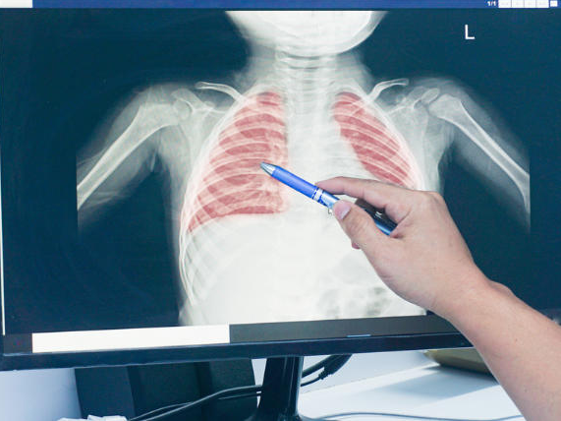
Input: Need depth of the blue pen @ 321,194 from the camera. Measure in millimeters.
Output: About 1012mm from the camera.
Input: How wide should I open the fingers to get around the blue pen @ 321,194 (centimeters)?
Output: Something like 1.2cm.
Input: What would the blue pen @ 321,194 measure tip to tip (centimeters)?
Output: I'd put the blue pen @ 321,194 at 13.2cm.
